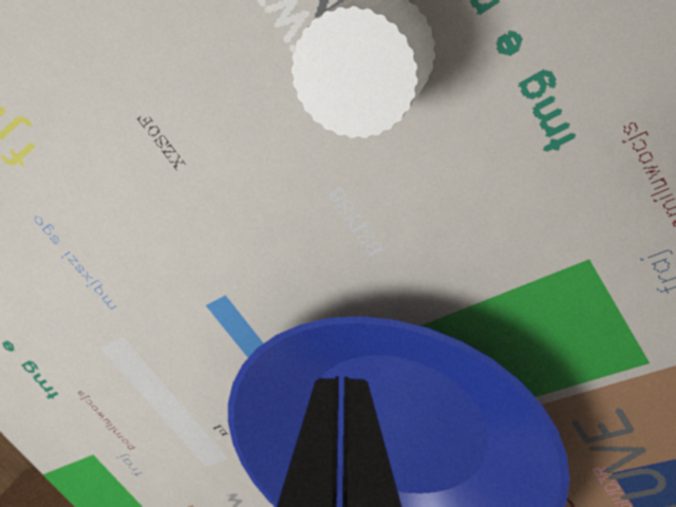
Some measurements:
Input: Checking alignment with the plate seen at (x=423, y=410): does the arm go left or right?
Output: right
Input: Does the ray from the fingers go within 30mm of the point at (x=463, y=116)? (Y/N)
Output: N
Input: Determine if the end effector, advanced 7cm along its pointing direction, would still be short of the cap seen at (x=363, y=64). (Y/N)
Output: Y
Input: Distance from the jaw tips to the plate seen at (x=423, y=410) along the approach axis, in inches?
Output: ~2.8in
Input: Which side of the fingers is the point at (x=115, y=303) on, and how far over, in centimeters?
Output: 10.9cm to the left
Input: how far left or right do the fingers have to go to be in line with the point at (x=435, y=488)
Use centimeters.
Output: 4.4cm to the right
